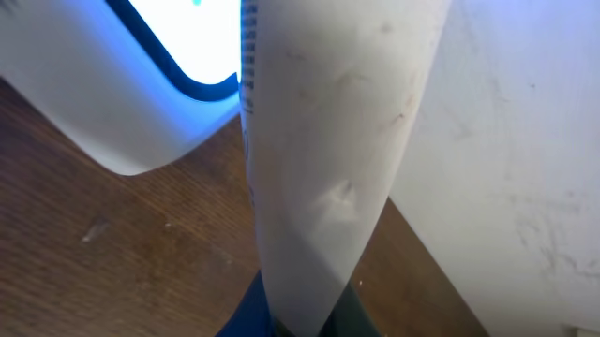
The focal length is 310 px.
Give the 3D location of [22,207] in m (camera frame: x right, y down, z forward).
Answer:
(-0.110, 0.016, 0.120)

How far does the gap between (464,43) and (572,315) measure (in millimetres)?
438

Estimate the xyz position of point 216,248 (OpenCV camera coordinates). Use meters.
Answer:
(-0.049, 0.049, 0.182)

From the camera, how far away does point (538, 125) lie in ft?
0.66

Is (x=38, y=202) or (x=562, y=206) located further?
(x=562, y=206)

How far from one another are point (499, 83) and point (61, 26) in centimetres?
21.9

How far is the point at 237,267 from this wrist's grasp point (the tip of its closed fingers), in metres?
0.11

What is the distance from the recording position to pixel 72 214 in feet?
0.43

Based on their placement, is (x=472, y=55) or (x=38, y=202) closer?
(x=38, y=202)

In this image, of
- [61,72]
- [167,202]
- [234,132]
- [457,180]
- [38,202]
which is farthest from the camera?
[457,180]

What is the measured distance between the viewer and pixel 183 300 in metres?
0.17

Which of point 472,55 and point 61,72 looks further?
point 472,55

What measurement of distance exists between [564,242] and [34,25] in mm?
404

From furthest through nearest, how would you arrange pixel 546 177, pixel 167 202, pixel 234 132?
1. pixel 546 177
2. pixel 234 132
3. pixel 167 202

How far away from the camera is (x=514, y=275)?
14.93 inches

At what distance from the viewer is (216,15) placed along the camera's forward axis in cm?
10.8

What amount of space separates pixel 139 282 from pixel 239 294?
64 millimetres

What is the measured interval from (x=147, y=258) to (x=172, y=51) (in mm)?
106

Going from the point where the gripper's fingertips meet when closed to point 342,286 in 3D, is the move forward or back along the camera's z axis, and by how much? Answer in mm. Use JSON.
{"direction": "back", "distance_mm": 24}

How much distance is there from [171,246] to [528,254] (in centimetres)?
36.3

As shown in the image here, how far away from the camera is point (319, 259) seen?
2.67 inches

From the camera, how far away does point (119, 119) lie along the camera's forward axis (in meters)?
0.10

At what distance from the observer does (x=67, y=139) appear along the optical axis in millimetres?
132

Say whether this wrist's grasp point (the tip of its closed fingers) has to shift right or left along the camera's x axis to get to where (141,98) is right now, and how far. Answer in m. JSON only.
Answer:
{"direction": "left", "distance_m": 0.051}

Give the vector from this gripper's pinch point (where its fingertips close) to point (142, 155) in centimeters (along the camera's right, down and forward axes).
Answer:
(-5.6, -3.9, 1.6)

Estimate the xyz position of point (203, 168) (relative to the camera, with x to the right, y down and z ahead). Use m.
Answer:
(-0.055, 0.000, 0.179)

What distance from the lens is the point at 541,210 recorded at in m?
0.26
